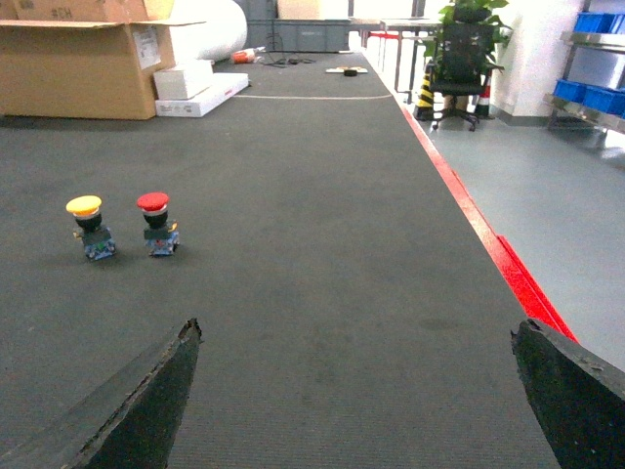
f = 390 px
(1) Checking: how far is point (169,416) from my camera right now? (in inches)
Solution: 3.3
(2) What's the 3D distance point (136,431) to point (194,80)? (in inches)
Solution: 50.1
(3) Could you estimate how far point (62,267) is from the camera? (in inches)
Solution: 19.4
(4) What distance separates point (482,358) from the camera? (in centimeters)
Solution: 37.3
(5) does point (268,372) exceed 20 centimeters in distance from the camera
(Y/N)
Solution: Y.
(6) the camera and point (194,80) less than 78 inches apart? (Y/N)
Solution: Y.
